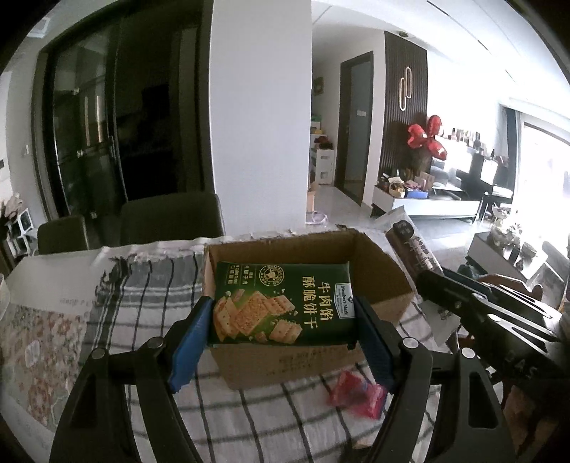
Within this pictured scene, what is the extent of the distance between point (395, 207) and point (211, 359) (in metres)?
2.232

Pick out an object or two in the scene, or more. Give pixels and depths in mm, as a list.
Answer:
- open cardboard box [389, 270]: 266 mm
- green cracker packet [281, 305]: 108 mm
- checked tablecloth [142, 284]: 421 mm

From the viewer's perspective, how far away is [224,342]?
0.098 m

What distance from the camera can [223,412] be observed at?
218mm

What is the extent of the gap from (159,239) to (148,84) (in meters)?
1.200

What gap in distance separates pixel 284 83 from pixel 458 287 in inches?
52.24

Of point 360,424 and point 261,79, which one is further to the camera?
point 261,79

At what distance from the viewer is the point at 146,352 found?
0.065 metres

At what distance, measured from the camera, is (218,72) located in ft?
2.989

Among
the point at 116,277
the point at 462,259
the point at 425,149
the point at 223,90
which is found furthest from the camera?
the point at 425,149

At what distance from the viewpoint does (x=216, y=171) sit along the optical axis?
1.223 metres

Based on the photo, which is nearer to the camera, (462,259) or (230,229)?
(230,229)

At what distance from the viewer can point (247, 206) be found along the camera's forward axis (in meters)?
1.388

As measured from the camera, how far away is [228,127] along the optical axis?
3.621 feet

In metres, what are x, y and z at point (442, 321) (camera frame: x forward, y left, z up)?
(0.110, -0.106, -0.052)

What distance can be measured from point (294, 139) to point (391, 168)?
1.594m

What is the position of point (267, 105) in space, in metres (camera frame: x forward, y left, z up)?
(1.083, 0.089, 0.783)

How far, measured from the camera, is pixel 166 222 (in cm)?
61.4
